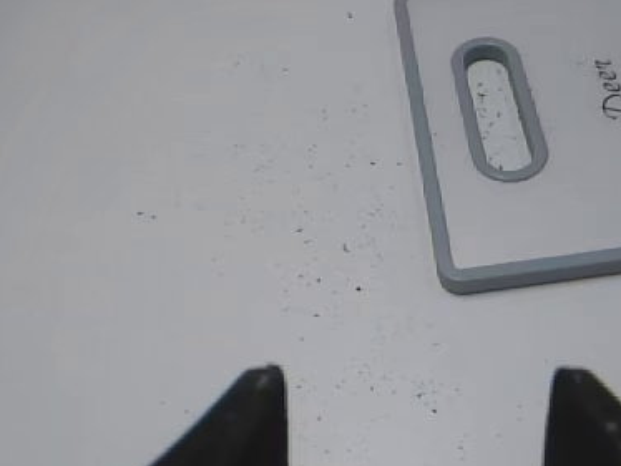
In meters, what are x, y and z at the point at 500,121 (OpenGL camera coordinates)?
(0.095, 0.056, -0.398)

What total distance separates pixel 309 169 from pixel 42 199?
0.133m

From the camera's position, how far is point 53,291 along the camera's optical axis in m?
0.388

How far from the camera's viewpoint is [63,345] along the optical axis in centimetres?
36.9

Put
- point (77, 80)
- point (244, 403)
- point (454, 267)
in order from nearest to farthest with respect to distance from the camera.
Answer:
point (244, 403), point (454, 267), point (77, 80)

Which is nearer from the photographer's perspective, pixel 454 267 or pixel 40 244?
pixel 454 267

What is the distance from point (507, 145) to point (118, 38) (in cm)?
23.9

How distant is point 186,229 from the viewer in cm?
39.6

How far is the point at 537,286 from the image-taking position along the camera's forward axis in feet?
1.137

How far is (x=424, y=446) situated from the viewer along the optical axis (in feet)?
1.028

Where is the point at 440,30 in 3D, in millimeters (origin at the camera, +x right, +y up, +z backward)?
(72, 112, -443)

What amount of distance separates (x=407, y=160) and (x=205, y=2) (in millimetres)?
179

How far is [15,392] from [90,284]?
0.055 metres

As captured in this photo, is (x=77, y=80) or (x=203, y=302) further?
(x=77, y=80)

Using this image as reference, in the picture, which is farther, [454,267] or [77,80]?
[77,80]

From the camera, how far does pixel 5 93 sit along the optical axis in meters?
0.475

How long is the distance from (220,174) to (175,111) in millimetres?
54

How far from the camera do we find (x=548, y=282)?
346mm

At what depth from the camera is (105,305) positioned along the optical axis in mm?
378

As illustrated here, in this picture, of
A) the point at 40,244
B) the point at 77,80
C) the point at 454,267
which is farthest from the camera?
the point at 77,80

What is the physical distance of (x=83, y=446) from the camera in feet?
1.114

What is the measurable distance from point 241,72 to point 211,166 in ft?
0.224

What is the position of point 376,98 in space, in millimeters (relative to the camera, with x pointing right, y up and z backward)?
(34, 71, -427)
